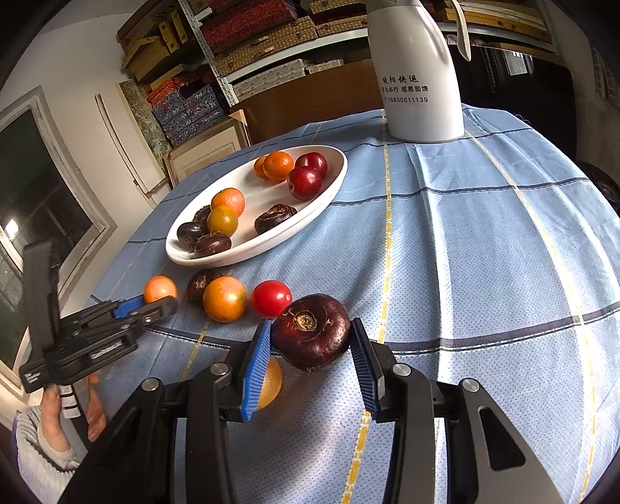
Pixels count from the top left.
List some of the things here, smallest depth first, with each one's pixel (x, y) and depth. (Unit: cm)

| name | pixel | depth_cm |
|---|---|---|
| red cherry tomato | [269, 299] | 16.8 |
| red cherry tomato | [316, 160] | 27.2 |
| white oval plate | [260, 194] | 33.3 |
| wooden chair | [346, 89] | 88.8 |
| blue patterned box | [173, 104] | 109.2 |
| blue patterned box | [195, 112] | 113.3 |
| blue patterned box | [182, 119] | 116.7 |
| blue patterned box | [201, 124] | 118.9 |
| blue patterned box | [179, 135] | 125.3 |

